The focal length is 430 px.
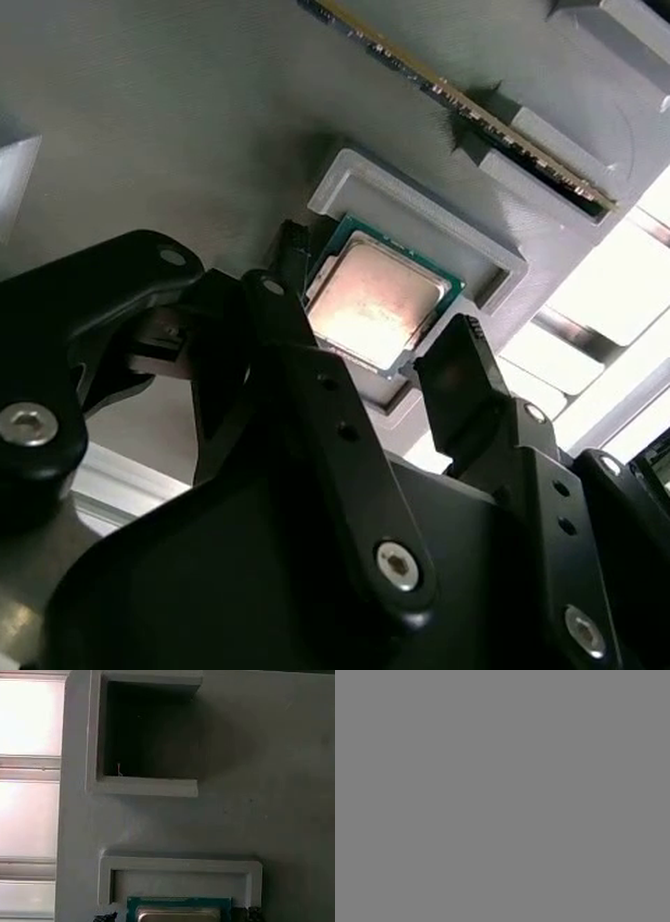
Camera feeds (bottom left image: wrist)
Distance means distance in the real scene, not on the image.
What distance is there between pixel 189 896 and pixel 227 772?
48 millimetres

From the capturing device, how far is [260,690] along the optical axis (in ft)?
0.54

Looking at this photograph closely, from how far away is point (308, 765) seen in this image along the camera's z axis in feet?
0.55

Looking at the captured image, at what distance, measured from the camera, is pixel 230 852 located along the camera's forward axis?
0.551ft

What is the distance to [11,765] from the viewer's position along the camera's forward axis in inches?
6.72

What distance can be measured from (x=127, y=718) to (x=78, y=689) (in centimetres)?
2.2

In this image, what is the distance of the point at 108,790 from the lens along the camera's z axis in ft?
0.41

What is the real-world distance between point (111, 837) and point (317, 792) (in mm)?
82

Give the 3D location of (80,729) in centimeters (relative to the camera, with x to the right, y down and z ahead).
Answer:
(-3.3, -2.6, 16.2)

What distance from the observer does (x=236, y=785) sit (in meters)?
0.17

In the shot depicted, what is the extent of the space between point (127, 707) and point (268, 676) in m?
0.06

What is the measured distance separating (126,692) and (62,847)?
64 millimetres

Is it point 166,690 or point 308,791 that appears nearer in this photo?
point 166,690

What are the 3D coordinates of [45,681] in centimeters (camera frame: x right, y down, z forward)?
(-4.9, -4.5, 16.5)

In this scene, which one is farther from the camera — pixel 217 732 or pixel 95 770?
pixel 217 732

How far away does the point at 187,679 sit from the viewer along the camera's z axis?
0.415 ft

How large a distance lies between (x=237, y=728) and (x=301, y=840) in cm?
5.0

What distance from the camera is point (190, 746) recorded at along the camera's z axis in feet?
0.54

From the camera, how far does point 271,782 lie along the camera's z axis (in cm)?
16.7

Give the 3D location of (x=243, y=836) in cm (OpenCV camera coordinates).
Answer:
(2.9, 1.5, 16.8)

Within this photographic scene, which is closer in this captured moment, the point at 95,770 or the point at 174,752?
the point at 95,770
